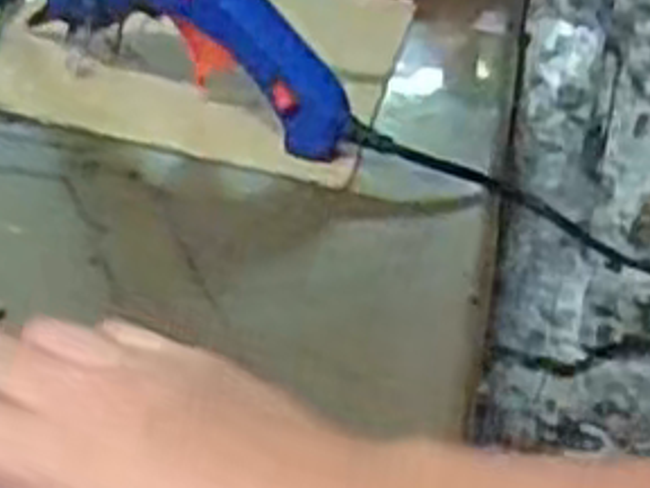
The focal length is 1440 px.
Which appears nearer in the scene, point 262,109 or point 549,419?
point 262,109

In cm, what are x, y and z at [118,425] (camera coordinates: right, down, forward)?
(-4.9, 4.3, 34.1)

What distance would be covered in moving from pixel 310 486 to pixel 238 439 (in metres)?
0.020

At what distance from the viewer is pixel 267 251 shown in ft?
1.658

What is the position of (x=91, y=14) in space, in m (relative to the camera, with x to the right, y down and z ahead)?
(-0.093, -0.092, 0.570)

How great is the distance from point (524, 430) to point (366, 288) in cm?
20.9

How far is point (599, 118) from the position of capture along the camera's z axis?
63.0 centimetres

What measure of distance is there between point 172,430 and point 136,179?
7.91 inches

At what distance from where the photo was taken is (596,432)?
658 mm

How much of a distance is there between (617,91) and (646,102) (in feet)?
0.073

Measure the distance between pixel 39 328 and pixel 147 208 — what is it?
0.136m

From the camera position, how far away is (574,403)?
0.650 meters

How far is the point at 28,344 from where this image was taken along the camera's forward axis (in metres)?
0.373

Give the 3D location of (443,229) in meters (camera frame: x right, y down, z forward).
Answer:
(0.042, -0.005, 0.513)

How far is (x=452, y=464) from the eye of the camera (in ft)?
1.154

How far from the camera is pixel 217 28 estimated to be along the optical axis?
0.537 meters

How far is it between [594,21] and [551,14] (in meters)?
0.033

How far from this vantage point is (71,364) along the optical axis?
0.364 meters

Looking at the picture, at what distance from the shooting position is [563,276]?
0.650 metres
